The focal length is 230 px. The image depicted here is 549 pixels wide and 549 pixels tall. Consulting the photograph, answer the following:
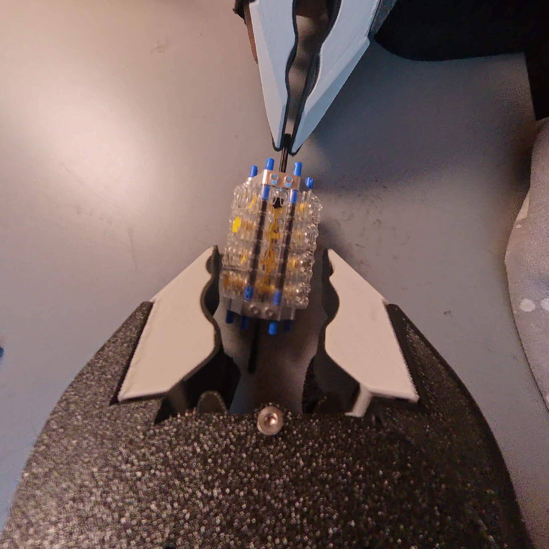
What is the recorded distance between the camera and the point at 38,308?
13.9 centimetres

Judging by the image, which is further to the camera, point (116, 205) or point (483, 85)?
point (483, 85)

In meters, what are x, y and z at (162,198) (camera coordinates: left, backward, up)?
(0.077, -0.159, 0.052)

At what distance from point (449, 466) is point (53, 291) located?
19.8cm

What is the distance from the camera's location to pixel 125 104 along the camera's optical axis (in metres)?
0.170

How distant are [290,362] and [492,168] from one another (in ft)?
0.718

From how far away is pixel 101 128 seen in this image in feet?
0.540

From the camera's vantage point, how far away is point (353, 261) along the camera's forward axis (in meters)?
0.161

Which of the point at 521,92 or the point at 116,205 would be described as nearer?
the point at 116,205

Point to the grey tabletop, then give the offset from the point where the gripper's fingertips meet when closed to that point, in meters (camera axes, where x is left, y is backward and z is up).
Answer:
(104, 148), offset (0.120, -0.009, 0.074)

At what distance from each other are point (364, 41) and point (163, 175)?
0.463 feet

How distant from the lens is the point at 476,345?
0.508 ft

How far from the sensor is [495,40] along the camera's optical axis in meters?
0.197

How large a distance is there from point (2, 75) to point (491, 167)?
0.374m

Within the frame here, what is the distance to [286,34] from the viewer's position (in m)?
0.116

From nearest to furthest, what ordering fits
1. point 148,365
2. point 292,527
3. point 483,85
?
point 292,527, point 148,365, point 483,85

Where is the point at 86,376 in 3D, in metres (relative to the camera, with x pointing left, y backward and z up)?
(0.053, -0.065, -0.029)

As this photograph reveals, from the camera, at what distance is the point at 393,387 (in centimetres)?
6.3
